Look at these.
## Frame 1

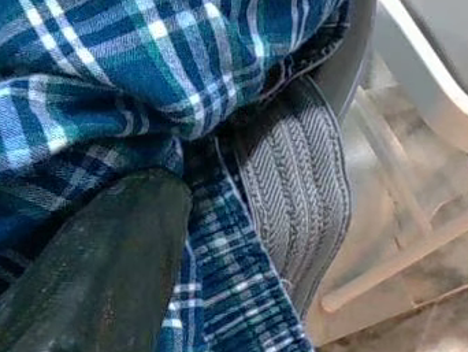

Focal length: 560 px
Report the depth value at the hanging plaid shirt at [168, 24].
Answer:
91 mm
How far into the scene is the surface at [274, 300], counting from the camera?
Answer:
131 mm
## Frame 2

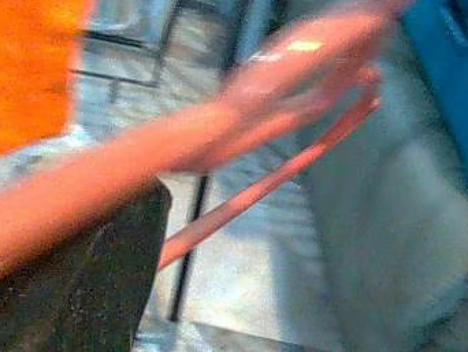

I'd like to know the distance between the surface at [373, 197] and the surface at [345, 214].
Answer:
110 mm
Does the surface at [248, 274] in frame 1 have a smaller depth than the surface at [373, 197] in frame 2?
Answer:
yes
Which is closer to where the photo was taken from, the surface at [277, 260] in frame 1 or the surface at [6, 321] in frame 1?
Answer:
the surface at [6, 321] in frame 1
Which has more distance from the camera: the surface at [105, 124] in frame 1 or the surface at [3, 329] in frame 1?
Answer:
the surface at [105, 124] in frame 1
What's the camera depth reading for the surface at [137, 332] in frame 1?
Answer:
79 mm
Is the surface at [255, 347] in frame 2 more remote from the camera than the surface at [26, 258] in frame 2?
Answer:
yes
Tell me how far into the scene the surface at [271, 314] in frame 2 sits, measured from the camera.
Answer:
967 mm
